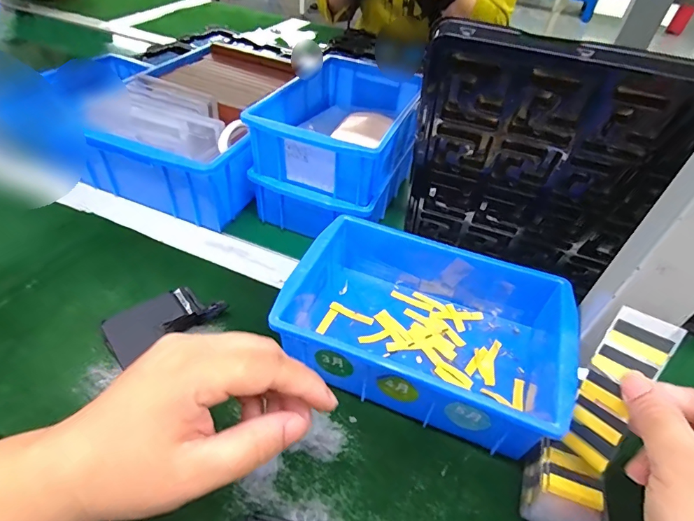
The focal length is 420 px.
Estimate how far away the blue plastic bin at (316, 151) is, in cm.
44.2
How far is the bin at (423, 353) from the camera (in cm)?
32.3
